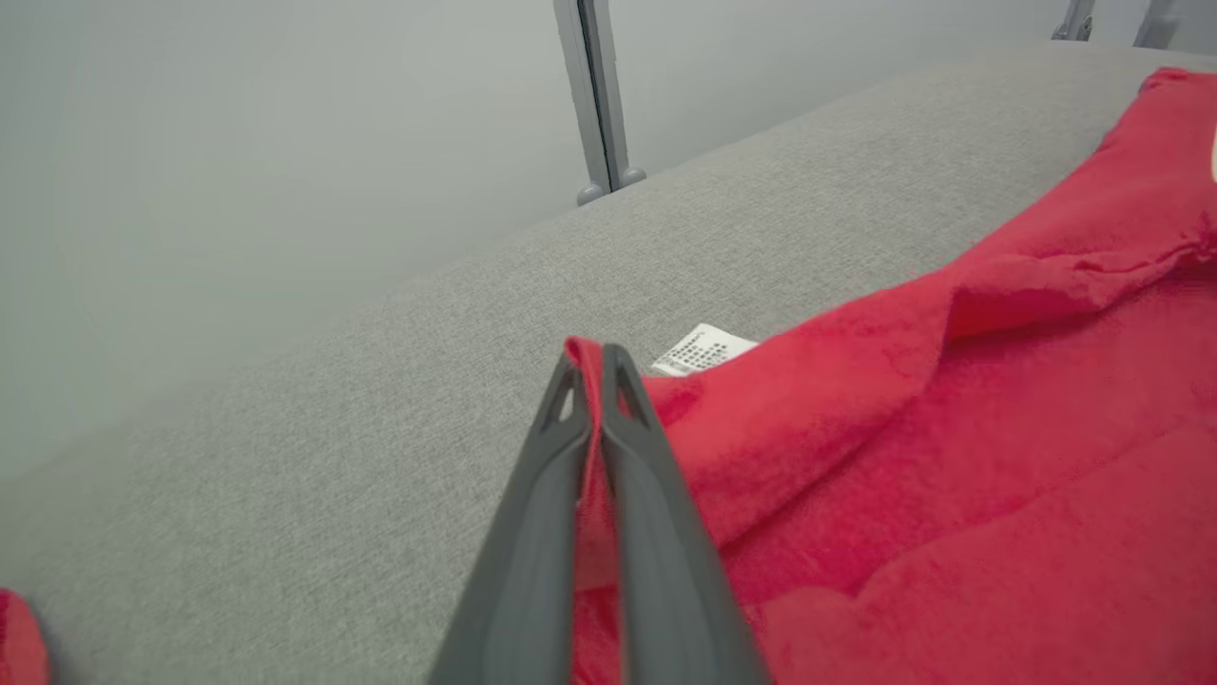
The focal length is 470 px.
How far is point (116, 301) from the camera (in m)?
0.474
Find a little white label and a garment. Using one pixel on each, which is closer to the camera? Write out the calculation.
Little white label: at (707, 345), depth ≈ 19.9 cm
Garment: at (948, 450), depth ≈ 14.9 cm
Comparison: 14.9 < 19.9
Closer: garment
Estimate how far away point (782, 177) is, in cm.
30.8
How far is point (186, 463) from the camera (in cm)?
22.4
